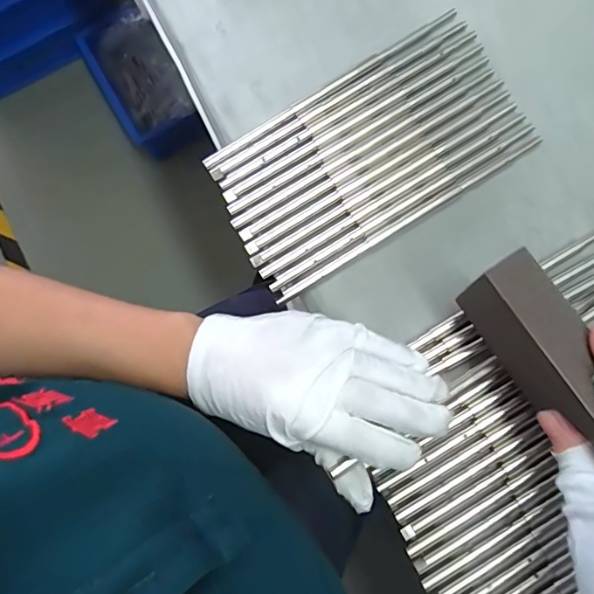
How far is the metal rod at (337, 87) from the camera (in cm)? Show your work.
Opposite edges: (207, 170), (454, 17)
True size ≈ 20.5 cm
Size in pixels = √((454 - 207)² + (170 - 17)²) = 291 px
Focal length ≈ 500 px
Depth = focal length × true size / size in pixels = 500 × 20.5 / 291 = 35.2 cm
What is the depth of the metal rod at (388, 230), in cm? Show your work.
Opposite edges: (276, 302), (537, 138)
True size ≈ 20.9 cm
Size in pixels = √((537 - 276)² + (302 - 138)²) = 308 px
Depth = focal length × true size / size in pixels = 500 × 20.9 / 308 = 33.9 cm
